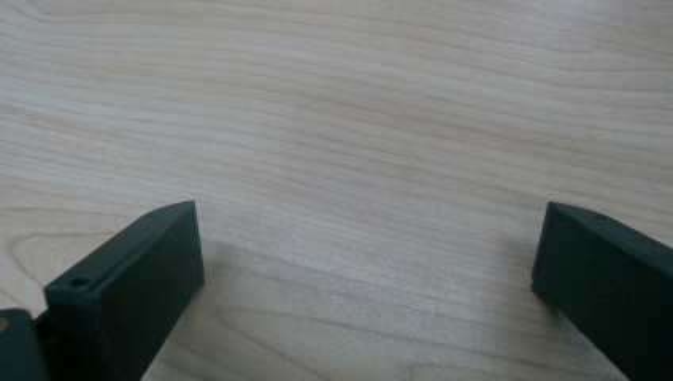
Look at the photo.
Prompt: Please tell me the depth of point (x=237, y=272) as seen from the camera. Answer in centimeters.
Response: 9.8 cm

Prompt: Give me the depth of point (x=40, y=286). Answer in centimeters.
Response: 9.5 cm

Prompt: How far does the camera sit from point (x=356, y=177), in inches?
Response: 4.4 in

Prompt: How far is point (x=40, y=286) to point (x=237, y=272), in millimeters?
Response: 54 mm

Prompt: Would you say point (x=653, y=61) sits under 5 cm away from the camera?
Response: Nope

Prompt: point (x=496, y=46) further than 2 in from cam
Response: Yep

